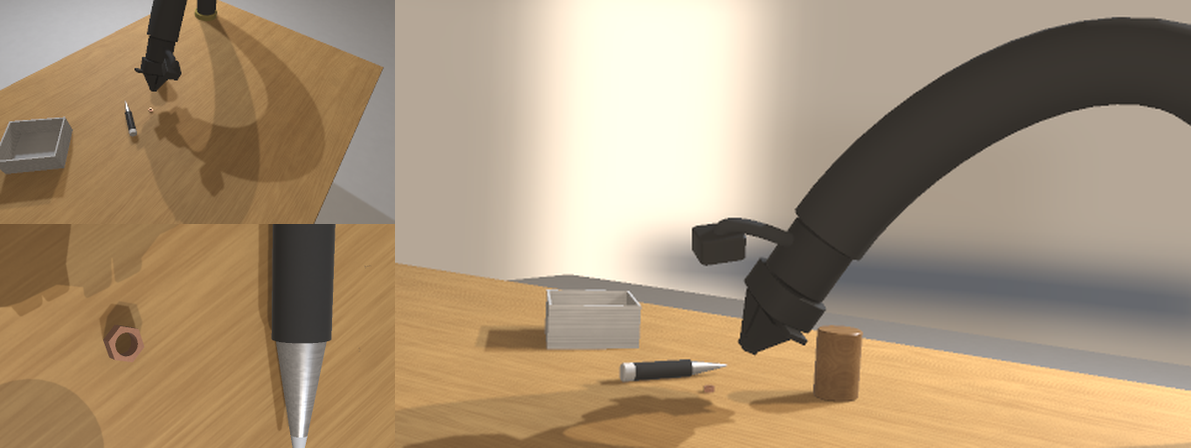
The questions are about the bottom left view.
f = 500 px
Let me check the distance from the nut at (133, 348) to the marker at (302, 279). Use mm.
about 54 mm
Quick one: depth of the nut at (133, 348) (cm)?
about 14.3 cm
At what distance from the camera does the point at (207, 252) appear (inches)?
about 6.1 in
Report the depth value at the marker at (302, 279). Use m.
about 0.152 m
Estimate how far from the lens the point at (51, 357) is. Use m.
about 0.134 m
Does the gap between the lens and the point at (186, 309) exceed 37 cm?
no
